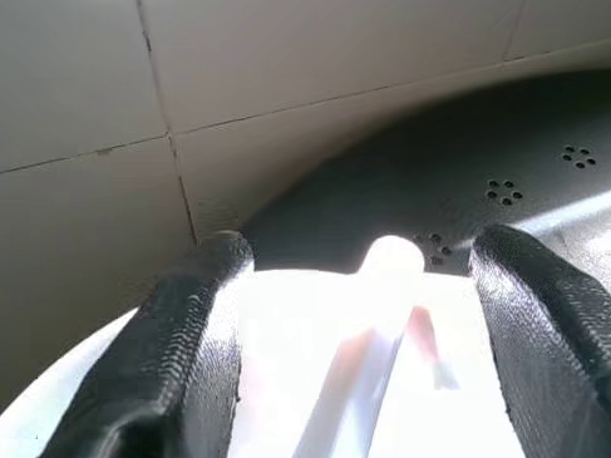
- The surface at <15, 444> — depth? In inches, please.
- 4.4 in from the camera.
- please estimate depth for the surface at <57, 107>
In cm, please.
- Close to 19.8 cm.
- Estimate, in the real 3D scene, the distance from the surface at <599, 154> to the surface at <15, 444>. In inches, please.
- It's about 10.7 in.
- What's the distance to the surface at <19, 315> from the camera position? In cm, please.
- It's roughly 28.1 cm from the lens.
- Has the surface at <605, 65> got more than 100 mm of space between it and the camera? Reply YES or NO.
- YES
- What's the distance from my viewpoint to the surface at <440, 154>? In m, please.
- Looks like 0.260 m.
